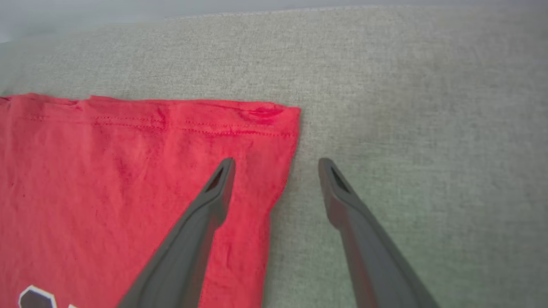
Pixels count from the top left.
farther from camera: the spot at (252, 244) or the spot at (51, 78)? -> the spot at (51, 78)
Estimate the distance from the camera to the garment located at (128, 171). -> 15.4 cm
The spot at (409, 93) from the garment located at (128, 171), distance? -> 20.3 cm
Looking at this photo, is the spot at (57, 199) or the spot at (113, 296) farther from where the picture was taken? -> the spot at (57, 199)
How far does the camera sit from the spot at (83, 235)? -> 14.8 cm
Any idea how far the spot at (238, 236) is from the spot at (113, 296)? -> 10.0 cm
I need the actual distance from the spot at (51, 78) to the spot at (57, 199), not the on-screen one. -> 13.6 cm
